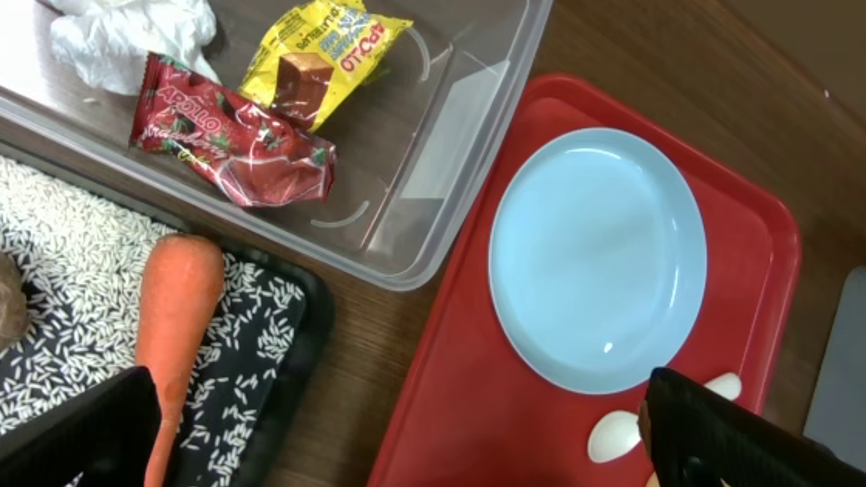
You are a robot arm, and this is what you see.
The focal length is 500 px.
How long is the yellow wrapper at (330, 39), as best you can tell (cm)? A rough figure will do. -> 8 cm
How long is the red wrapper at (268, 161), as best you can tell (cm)? A rough figure will do. -> 11 cm
Estimate the distance from the camera to the light blue bowl. (in cm) A rough figure will do. -> 37 cm
How broad is the yellow wrapper at (330, 39) (cm)? A rough figure will do. -> 5 cm
